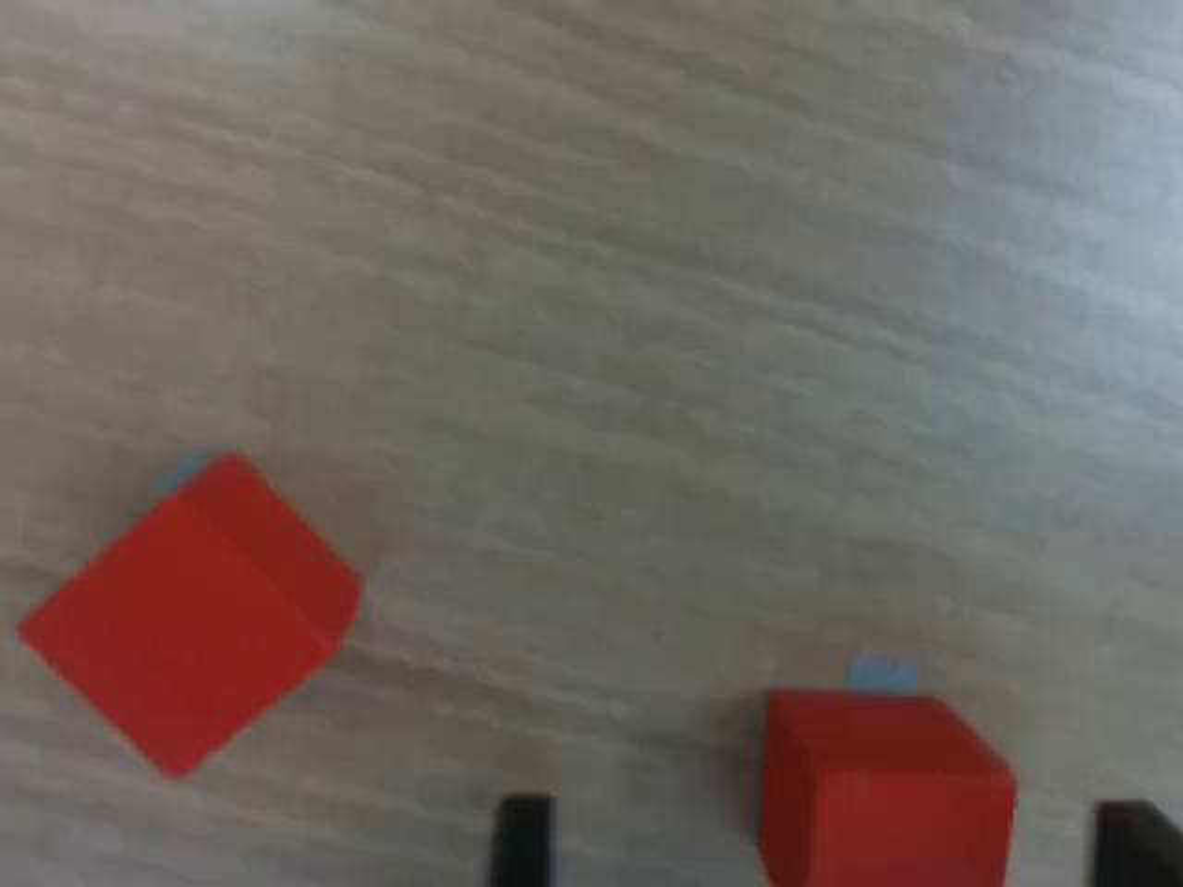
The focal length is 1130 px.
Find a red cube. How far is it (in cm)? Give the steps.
Location: (219, 601)
Edges: (95, 707), (306, 527)
Size in pixels = sqrt((306 - 95)^2 + (707 - 527)^2) = 277 px
True size ≈ 3.2 cm
Distance from the camera = focal length * true size / size in pixels = 1130 * 3.2 / 277 = 13.1 cm
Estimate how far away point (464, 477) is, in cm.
15.3
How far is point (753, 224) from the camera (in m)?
0.151
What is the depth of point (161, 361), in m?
0.147
